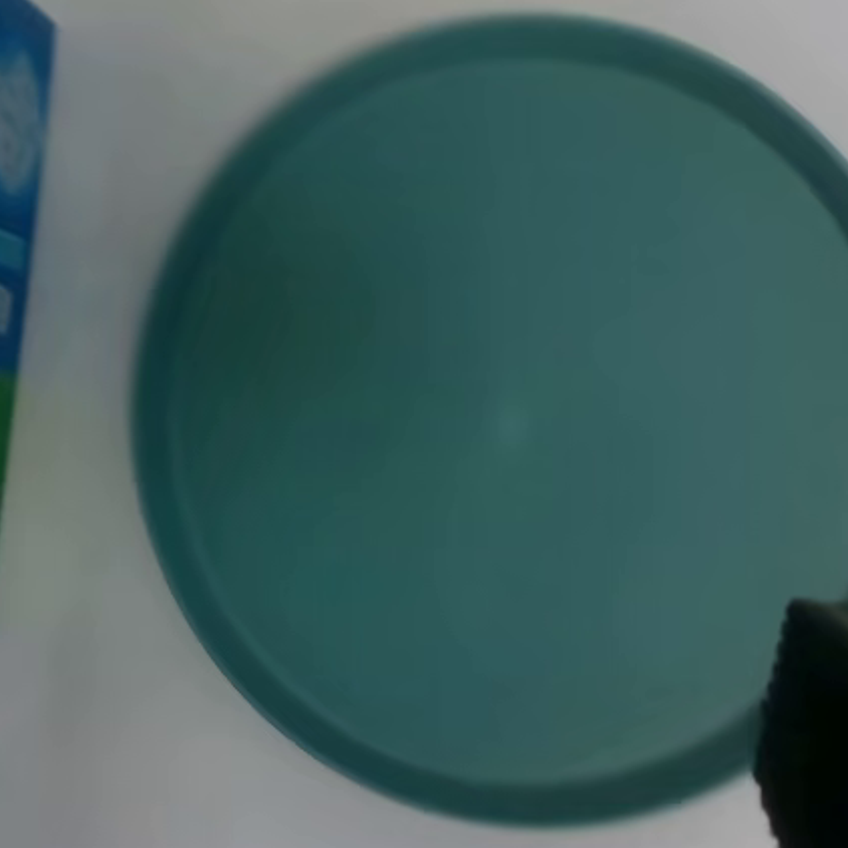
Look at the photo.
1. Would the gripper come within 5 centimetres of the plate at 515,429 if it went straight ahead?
no
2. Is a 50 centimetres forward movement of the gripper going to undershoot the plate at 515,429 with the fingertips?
no
